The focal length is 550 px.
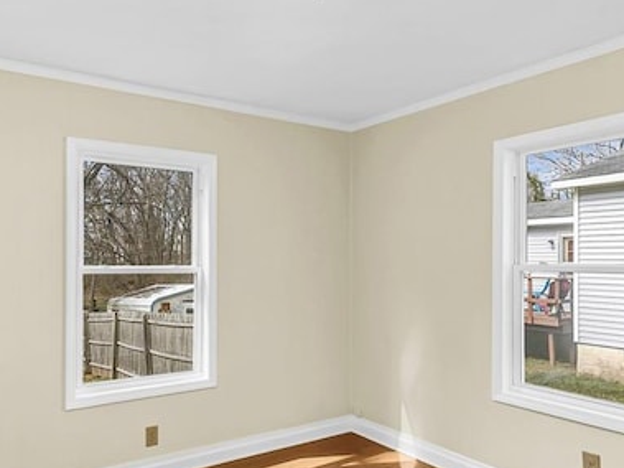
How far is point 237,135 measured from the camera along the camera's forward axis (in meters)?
3.87

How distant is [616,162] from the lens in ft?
10.0

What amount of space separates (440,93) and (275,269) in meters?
1.63

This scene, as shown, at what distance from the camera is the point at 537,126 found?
3.26 m

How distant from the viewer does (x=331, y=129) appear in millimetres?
4398

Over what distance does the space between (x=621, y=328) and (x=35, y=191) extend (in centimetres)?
325

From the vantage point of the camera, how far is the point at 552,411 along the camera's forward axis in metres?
3.10

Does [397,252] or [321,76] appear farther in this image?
[397,252]

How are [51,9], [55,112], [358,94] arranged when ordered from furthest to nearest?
[358,94] > [55,112] > [51,9]

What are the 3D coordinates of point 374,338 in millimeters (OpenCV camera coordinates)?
(467, 805, 4226)

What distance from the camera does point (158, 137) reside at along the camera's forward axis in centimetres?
349

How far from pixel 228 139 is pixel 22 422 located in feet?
7.23

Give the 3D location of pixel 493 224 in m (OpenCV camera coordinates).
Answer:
(1.09, -0.05, 3.47)

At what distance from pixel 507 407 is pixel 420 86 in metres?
2.02

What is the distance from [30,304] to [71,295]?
228mm

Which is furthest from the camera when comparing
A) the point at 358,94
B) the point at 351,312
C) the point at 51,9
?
the point at 351,312

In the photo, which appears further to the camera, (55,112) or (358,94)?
(358,94)

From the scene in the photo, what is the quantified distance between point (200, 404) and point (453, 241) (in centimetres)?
200

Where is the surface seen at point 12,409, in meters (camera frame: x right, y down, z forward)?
(-1.65, 0.97, 2.84)

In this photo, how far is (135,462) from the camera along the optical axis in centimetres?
326

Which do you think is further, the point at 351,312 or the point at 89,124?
the point at 351,312

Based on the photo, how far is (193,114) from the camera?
12.0 ft

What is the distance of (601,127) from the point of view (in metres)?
2.98
